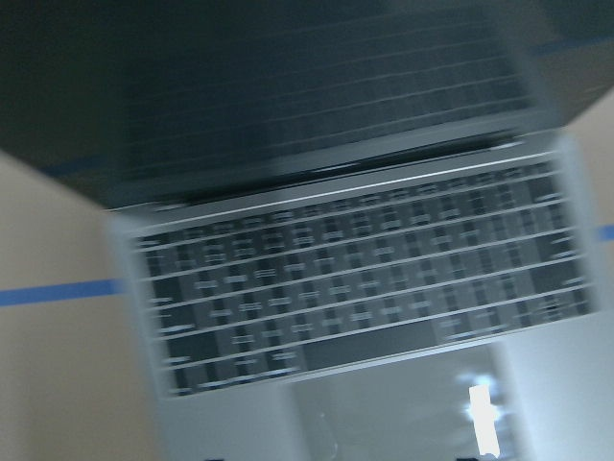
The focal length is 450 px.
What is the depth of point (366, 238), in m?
0.280
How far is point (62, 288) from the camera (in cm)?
28.1
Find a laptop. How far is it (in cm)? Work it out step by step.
Pixel: (355, 245)
Endpoints: (111, 232), (592, 228)
Apparent span = sqrt((592 - 111)^2 + (232 - 228)^2) = 481 px
True span ≈ 30.5 cm
Distance from the camera = focal length * true span / apparent span = 450 * 30.5 / 481 = 28.5 cm
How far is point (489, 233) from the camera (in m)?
0.281
